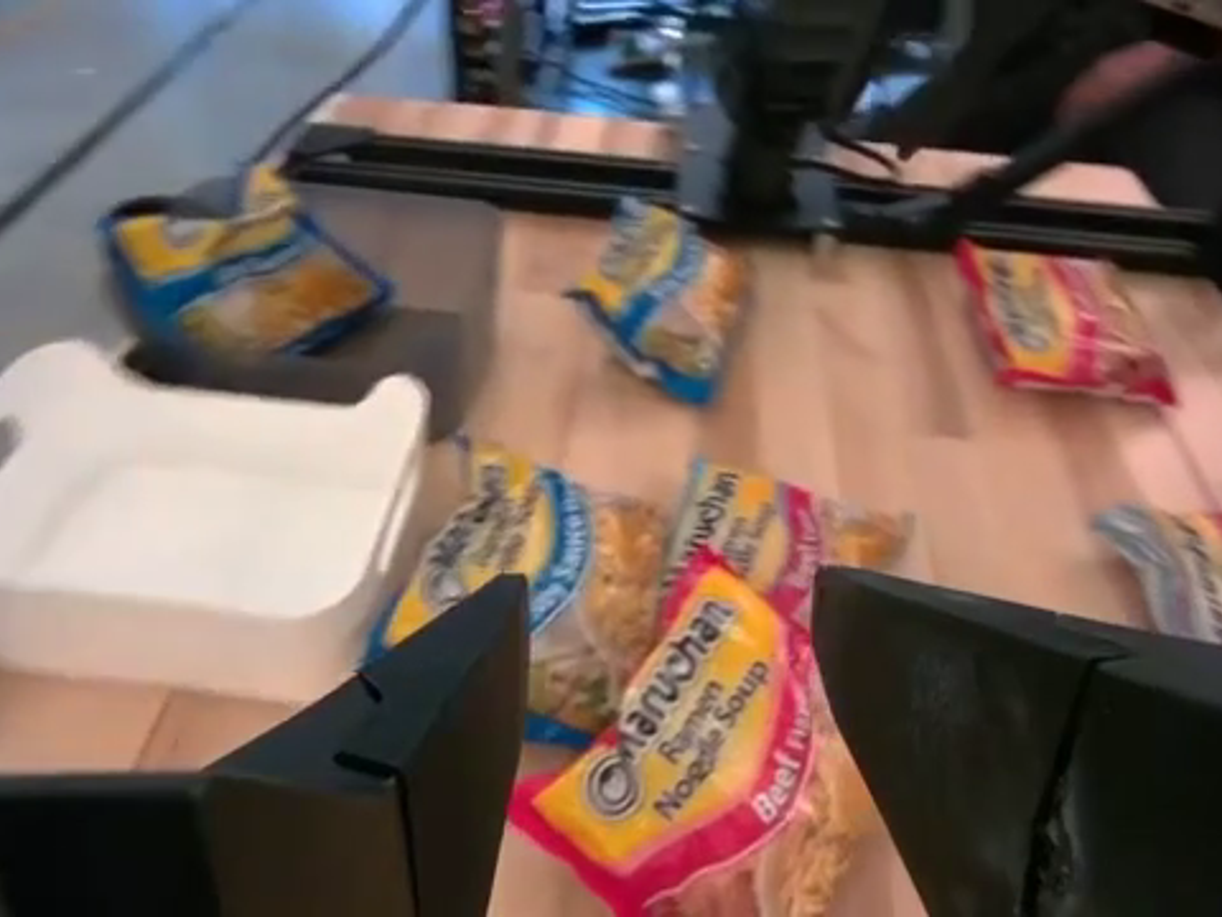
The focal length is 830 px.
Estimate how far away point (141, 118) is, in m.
2.47
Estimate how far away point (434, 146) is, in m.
0.66
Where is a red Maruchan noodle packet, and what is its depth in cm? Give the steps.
Pixel: (706, 816)
Opposite edges: (621, 700), (843, 871)
Apparent size = √((843 - 621)² + (871 - 700)²) = 280 px
True size ≈ 9.9 cm
Depth = focal length × true size / apparent size = 830 × 9.9 / 280 = 29.3 cm
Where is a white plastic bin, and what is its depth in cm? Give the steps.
Pixel: (164, 551)
Opposite edges: (118, 678), (150, 386)
Apparent size = √((150 - 118)² + (678 - 386)²) = 294 px
True size ≈ 14.1 cm
Depth = focal length × true size / apparent size = 830 × 14.1 / 294 = 39.8 cm
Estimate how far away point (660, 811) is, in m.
0.28
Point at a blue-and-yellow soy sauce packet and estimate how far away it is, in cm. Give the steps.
Pixel: (238, 278)
Opposite edges: (126, 302), (339, 244)
Apparent size = √((339 - 126)² + (302 - 244)²) = 221 px
True size ≈ 12.6 cm
Depth = focal length × true size / apparent size = 830 × 12.6 / 221 = 47.3 cm
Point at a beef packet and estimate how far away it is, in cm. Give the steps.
Pixel: (663, 294)
Opposite edges: (598, 260), (732, 339)
Apparent size = √((732 - 598)² + (339 - 260)²) = 156 px
True size ≈ 9.7 cm
Depth = focal length × true size / apparent size = 830 × 9.7 / 156 = 51.6 cm
